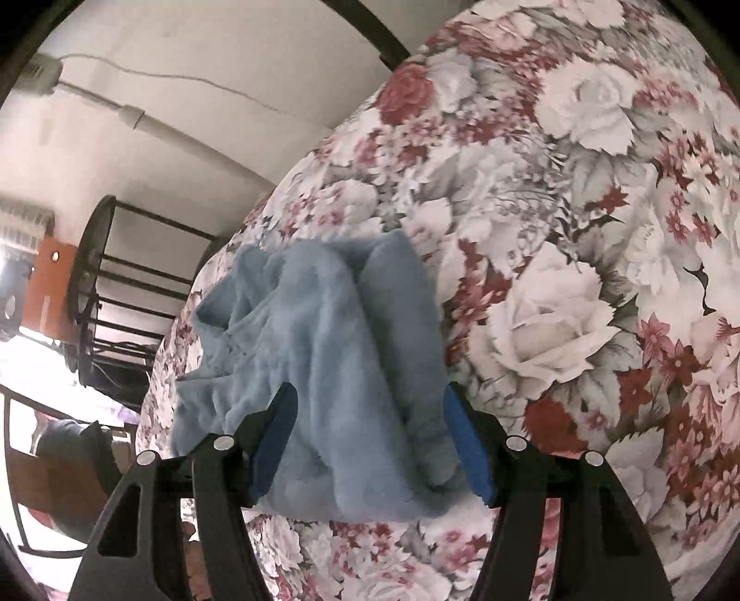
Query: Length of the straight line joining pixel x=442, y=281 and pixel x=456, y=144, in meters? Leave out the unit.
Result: 0.096
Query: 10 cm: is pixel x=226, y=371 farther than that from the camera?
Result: yes
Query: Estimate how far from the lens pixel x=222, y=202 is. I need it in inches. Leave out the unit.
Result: 26.9
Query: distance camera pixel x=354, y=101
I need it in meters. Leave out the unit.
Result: 0.531
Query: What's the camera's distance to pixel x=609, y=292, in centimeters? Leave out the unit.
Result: 9.9
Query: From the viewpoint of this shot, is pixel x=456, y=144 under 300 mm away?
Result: yes
